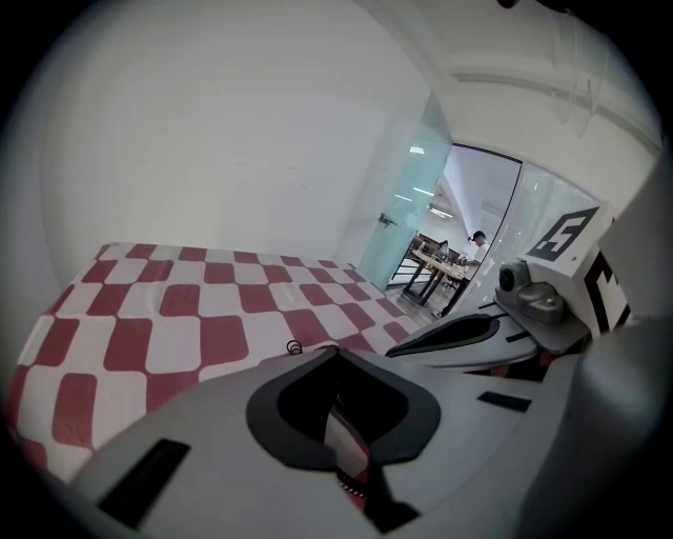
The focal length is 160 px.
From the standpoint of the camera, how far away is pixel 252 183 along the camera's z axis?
0.763 meters

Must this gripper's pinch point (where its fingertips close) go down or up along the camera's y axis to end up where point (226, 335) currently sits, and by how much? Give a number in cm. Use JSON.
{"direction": "down", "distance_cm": 4.1}

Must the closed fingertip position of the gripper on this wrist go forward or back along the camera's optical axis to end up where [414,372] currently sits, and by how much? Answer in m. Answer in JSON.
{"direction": "back", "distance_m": 0.043}

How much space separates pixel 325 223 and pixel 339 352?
3.811 ft

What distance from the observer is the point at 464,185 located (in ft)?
7.425

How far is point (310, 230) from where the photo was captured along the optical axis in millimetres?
1140

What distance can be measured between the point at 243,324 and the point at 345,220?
1187 mm

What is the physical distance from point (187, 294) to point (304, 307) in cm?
22.3

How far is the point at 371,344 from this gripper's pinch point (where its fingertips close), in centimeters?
21.4

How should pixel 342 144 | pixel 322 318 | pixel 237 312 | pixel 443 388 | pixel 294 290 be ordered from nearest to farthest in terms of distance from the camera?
1. pixel 443 388
2. pixel 237 312
3. pixel 322 318
4. pixel 294 290
5. pixel 342 144

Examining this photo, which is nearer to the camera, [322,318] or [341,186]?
[322,318]

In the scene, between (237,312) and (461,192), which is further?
(461,192)

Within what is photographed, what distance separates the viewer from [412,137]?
1.098m

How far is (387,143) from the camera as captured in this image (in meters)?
1.052

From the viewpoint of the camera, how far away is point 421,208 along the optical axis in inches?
67.31

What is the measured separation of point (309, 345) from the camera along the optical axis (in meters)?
0.242

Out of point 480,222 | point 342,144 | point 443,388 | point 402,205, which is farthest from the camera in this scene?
point 480,222

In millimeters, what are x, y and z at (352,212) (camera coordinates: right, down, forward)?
(148, -483, 1269)

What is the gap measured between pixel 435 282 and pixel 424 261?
1.404 ft

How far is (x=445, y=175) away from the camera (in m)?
2.064

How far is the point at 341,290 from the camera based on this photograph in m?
0.447

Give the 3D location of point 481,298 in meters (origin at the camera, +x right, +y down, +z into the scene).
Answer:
(1.567, 0.299, 1.347)

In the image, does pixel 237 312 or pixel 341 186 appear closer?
pixel 237 312

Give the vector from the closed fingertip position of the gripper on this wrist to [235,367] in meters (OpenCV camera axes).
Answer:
(-0.133, 0.069, 0.053)

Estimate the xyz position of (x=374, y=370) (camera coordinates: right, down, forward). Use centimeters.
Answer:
(2.1, 5.2, 7.5)

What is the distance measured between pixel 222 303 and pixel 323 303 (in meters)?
0.206

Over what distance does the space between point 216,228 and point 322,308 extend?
832 mm
